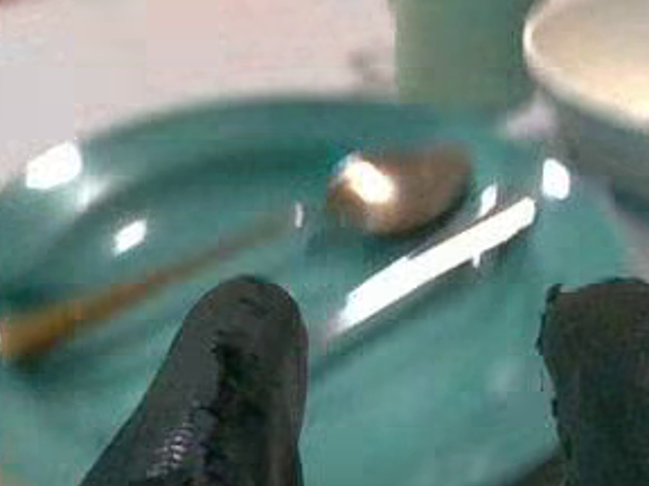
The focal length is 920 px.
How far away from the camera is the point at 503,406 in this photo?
0.856ft

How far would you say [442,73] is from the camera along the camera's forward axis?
1.422 ft

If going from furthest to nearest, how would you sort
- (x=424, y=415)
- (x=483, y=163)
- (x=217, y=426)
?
1. (x=483, y=163)
2. (x=424, y=415)
3. (x=217, y=426)

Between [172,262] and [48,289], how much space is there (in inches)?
1.84

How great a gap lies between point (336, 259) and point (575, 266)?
0.09 m

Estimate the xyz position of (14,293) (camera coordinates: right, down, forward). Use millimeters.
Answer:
(-106, 17, 316)

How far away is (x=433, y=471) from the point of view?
23.5cm

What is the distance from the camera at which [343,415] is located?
277mm

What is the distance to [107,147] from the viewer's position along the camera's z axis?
1.224 feet

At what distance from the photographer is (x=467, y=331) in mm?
303

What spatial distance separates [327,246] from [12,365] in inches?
4.78

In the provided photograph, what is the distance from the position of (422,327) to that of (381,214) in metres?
0.05

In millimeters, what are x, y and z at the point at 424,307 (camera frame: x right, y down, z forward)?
(34, 22, 315)

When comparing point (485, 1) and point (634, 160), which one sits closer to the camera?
point (634, 160)

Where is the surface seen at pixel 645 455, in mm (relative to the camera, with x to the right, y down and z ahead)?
(25, 16, 69)

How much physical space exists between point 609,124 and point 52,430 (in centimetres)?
20.9

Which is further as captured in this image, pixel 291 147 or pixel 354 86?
pixel 354 86

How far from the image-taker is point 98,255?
1.135 ft

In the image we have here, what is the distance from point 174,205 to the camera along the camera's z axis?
37.0 cm

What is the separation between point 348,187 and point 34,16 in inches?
13.17

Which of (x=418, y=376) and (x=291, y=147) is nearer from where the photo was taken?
(x=418, y=376)

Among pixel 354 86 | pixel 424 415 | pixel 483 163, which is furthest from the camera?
pixel 354 86

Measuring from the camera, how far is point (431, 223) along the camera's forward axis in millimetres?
353
